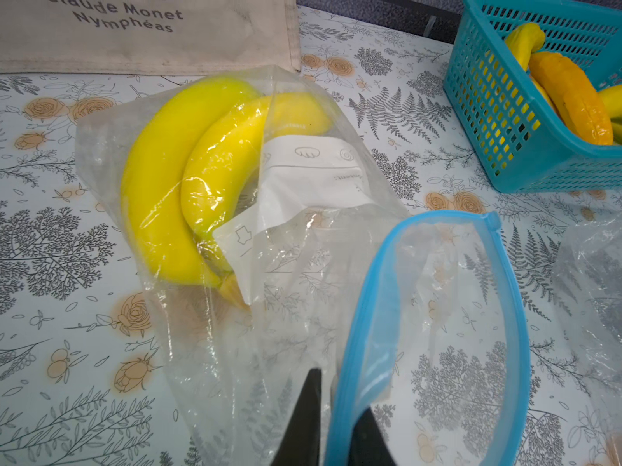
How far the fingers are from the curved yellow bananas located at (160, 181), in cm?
14 cm.
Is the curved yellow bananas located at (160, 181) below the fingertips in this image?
No.
